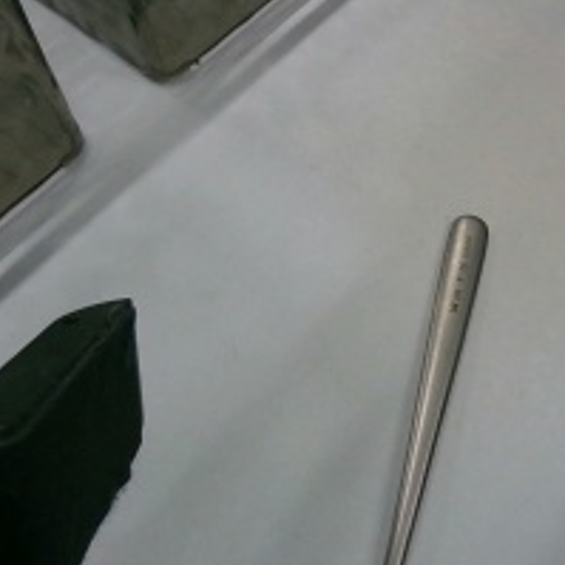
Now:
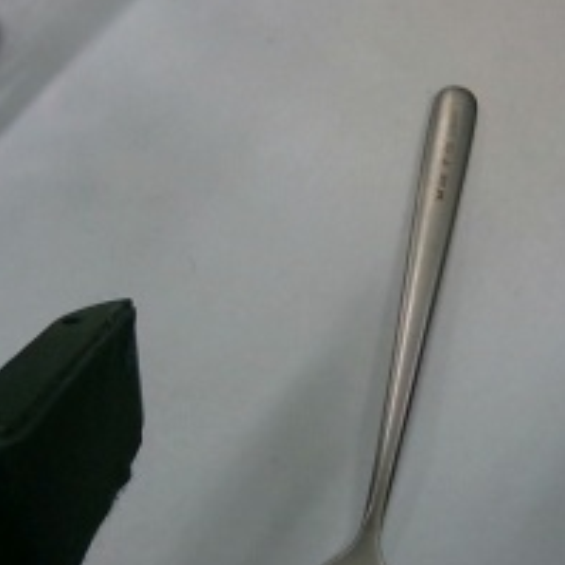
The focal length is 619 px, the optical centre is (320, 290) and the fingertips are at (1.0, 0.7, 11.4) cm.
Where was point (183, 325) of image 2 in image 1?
[222, 406]
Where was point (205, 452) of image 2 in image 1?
[234, 524]
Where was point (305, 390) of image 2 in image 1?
[327, 472]
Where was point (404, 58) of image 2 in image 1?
[426, 189]
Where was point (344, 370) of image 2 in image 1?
[364, 456]
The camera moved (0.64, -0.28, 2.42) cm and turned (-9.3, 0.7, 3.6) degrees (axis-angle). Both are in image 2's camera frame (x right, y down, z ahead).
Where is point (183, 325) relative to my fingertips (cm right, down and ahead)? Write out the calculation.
In image 1: (222, 406)
Lens distortion: small
With the camera's turn undone = (222, 406) rotated by (9.3, -0.7, -3.6) degrees = (220, 310)
Disparity in x = 220 - 183 = 37 px
Pixels from centre = 220 - 320 = -100 px
Depth = (focal length · move right - pixels from centre · move ahead) / disparity = (619 · 0.64 - (-100) · 2.42) / 37 = (396.16 - (-242)) / 37 = 638.16 / 37 = 17.2 cm
Right of the camera = (x - centre x) · depth / focal length = (183 - 320) · 17.2 / 619 = -3.8 cm
Down from the camera = (y - centre y) · depth / focal length = (325 - 290) · 17.2 / 619 = 1.0 cm
Offset = (right, down, depth) - fingertips = (-3.8, 1.0, 17.2) - (1.0, 0.7, 11.4) = (-4.8, 0.3, 5.8) cm
Between the fingers? no
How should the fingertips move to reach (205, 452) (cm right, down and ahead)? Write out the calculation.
In image 1: (234, 524)
Lens distortion: small
With the camera's turn undone = (234, 524) rotated by (9.3, -0.7, -3.6) degrees = (242, 420)
Disparity in x = 242 - 205 = 37 px
Pixels from centre = 242 - 320 = -78 px
Depth = (focal length · move right - pixels from centre · move ahead) / disparity = (619 · 0.64 - (-78) · 2.42) / 37 = (396.16 - (-188.76)) / 37 = 584.92 / 37 = 15.8 cm
Right of the camera = (x - centre x) · depth / focal length = (205 - 320) · 15.8 / 619 = -2.9 cm
Down from the camera = (y - centre y) · depth / focal length = (452 - 290) · 15.8 / 619 = 4.1 cm
Offset = (right, down, depth) - fingertips = (-2.9, 4.1, 15.8) - (1.0, 0.7, 11.4) = (-3.9, 3.4, 4.4) cm
Between the fingers? no
